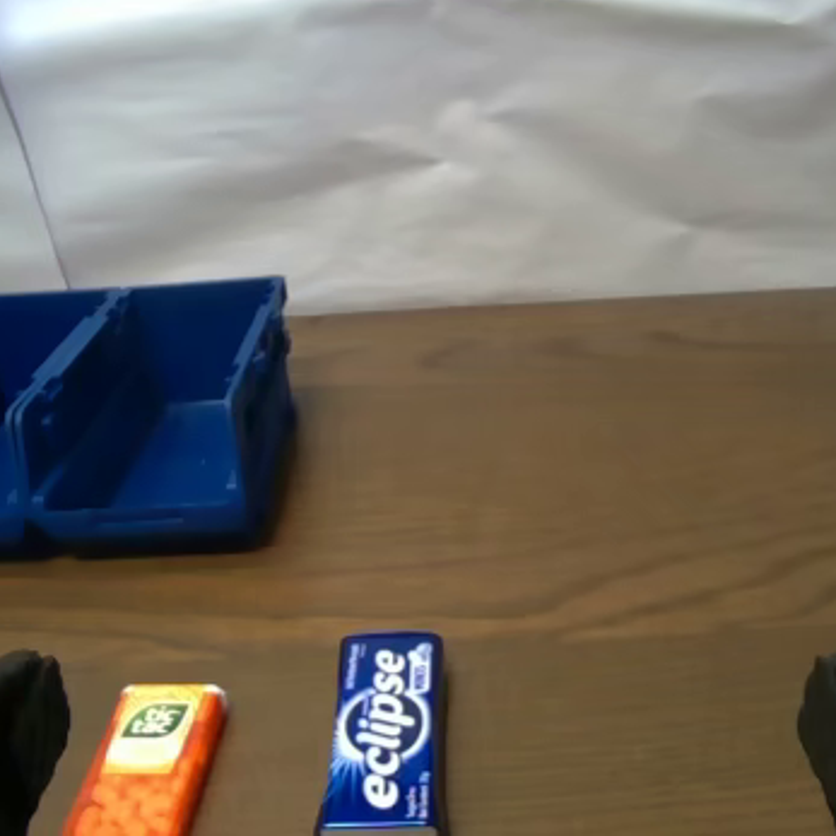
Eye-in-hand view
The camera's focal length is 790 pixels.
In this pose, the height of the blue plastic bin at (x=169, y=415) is 8.2cm.
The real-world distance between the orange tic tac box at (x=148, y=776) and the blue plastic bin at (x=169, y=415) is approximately 27.2cm.
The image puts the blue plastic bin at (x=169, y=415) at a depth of 49.3cm.
